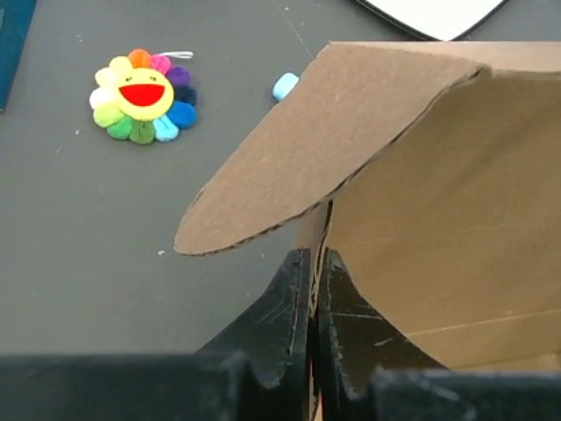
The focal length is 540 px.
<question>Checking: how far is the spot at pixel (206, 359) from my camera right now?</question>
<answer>~3.5 centimetres</answer>
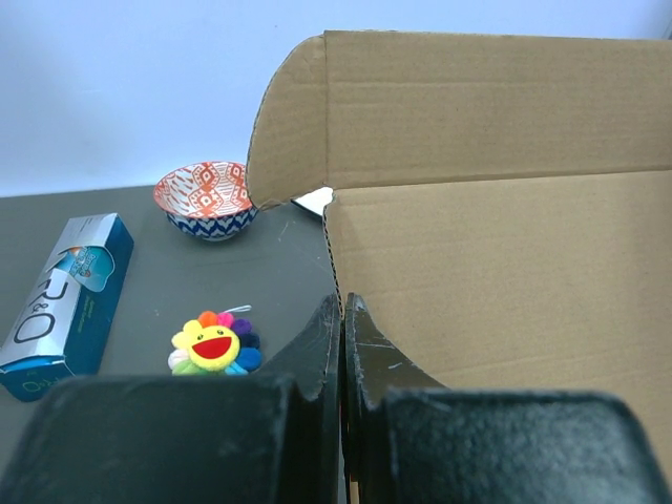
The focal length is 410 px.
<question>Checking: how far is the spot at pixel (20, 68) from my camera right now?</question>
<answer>~45.2 centimetres</answer>
